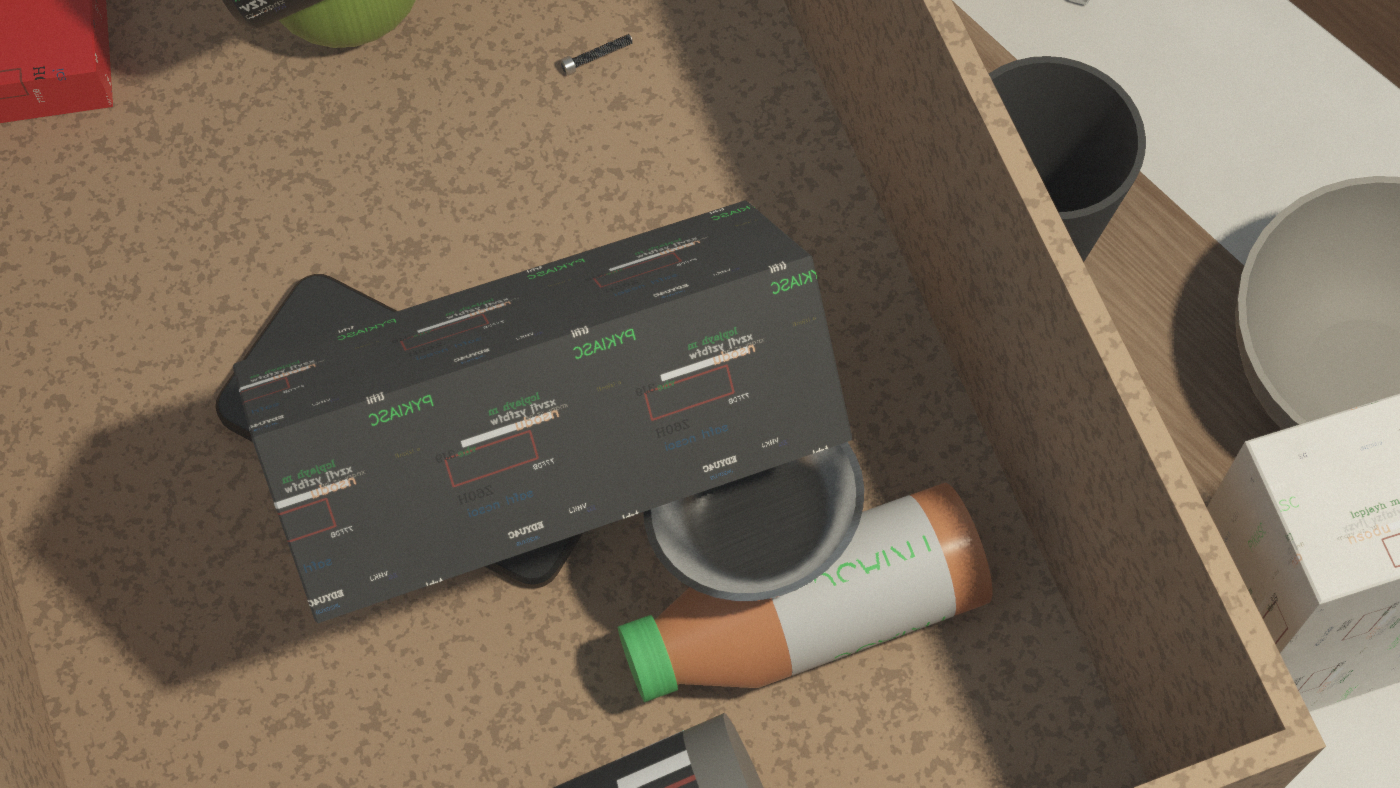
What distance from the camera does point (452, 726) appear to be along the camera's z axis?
83.3 centimetres

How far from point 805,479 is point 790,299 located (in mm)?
98

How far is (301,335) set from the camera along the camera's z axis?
0.891 meters

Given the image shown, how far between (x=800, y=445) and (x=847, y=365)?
134 mm

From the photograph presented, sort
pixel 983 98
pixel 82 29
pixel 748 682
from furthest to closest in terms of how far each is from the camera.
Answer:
pixel 82 29 → pixel 748 682 → pixel 983 98

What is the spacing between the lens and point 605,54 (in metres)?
0.950

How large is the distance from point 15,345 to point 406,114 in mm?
190

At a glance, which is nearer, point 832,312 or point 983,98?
point 983,98

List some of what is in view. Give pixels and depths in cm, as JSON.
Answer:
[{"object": "bowl", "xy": [762, 527], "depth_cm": 81.2}, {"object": "bolt", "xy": [594, 54], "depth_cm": 94.7}]

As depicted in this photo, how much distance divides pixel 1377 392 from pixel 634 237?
1.035 feet

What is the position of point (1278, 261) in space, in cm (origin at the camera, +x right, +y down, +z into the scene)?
(23.3, -5.3, 88.0)

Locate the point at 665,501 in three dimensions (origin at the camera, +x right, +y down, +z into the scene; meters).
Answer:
(-0.012, 0.037, 0.757)

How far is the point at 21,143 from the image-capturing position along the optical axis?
938mm

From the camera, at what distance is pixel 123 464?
87.7 centimetres

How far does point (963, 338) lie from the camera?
34.04 inches

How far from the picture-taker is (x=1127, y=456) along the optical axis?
0.718m

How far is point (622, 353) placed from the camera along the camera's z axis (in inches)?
28.89
